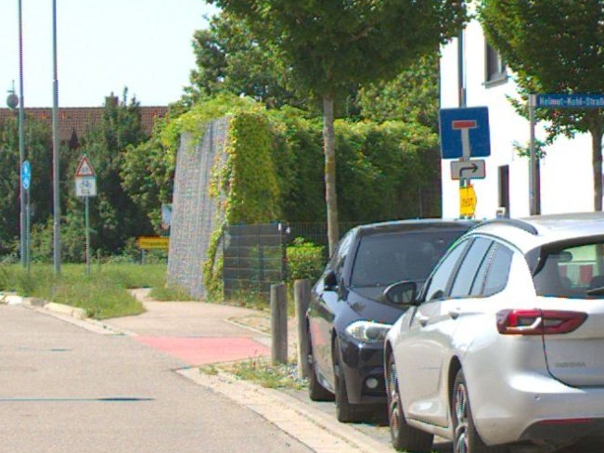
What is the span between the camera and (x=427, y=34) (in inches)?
1205

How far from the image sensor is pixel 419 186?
79647 millimetres

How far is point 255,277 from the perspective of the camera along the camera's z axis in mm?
60931

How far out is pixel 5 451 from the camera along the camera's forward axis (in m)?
20.9

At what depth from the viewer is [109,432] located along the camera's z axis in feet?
74.8

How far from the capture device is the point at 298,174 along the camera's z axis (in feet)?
206

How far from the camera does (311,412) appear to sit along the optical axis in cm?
2529

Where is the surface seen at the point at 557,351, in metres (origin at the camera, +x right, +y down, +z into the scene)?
(1.33, 0.65, 16.62)

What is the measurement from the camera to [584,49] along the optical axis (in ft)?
123

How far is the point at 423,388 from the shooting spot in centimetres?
2028
